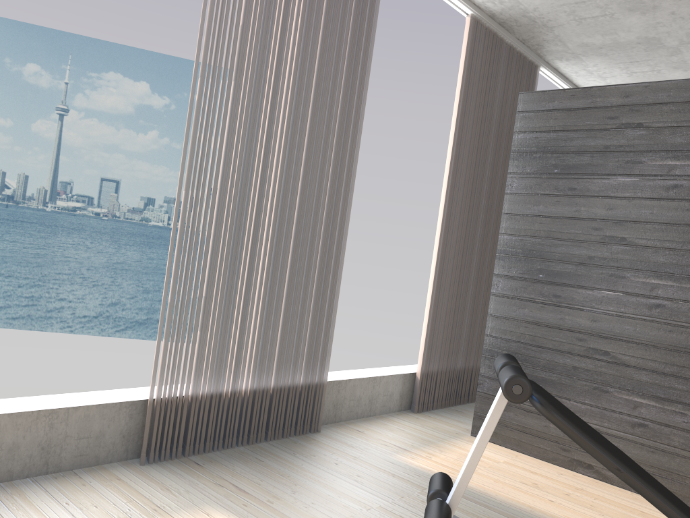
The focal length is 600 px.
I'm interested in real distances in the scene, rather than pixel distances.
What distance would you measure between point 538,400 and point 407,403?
248 cm

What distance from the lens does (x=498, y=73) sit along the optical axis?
172 inches

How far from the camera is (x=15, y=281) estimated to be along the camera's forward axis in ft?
95.2

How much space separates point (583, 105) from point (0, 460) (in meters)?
3.32

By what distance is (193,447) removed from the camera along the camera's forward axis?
277 cm

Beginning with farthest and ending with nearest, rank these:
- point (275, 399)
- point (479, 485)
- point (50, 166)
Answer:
point (50, 166)
point (275, 399)
point (479, 485)

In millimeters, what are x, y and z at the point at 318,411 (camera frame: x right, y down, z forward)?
(-148, 846, 3329)

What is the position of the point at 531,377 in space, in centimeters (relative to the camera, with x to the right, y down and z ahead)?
(109, 69, 348)

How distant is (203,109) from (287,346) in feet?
4.12

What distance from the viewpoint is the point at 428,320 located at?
405 centimetres

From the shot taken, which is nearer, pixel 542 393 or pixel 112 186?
pixel 542 393

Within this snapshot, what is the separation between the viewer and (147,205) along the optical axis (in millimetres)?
30695

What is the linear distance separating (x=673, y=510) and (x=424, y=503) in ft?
3.79

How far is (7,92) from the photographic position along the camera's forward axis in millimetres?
28487

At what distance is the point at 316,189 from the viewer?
10.4ft

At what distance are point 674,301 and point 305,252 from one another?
74.5 inches

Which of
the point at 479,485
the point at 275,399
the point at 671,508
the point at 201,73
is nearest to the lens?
the point at 671,508

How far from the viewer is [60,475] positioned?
7.68ft

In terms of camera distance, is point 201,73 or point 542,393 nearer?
point 542,393

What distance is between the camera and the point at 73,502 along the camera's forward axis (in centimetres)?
214

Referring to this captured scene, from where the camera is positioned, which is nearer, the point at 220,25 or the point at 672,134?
the point at 220,25

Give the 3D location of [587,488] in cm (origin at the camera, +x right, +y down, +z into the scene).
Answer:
(123, 117, 304)

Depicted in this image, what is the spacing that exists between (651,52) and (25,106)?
30638mm
